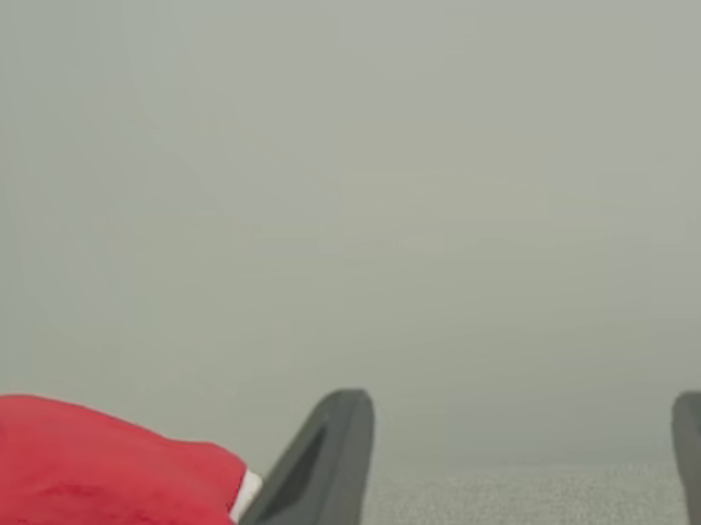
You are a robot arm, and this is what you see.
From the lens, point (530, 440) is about 73.0 centimetres away.
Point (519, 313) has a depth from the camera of 70.0 centimetres.
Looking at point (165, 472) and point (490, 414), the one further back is point (490, 414).
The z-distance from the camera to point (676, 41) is 59.8 centimetres.
